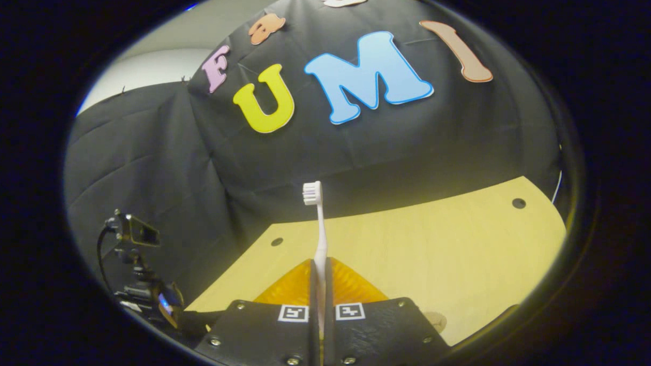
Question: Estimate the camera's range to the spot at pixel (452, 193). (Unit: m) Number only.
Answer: 0.453

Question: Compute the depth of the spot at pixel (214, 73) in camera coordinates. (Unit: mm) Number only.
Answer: 632

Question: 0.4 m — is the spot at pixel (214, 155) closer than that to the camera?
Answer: no

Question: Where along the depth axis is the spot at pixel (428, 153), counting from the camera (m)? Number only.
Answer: 0.445

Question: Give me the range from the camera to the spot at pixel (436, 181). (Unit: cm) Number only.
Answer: 46.6

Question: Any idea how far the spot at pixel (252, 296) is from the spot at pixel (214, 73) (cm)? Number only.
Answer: 118.5

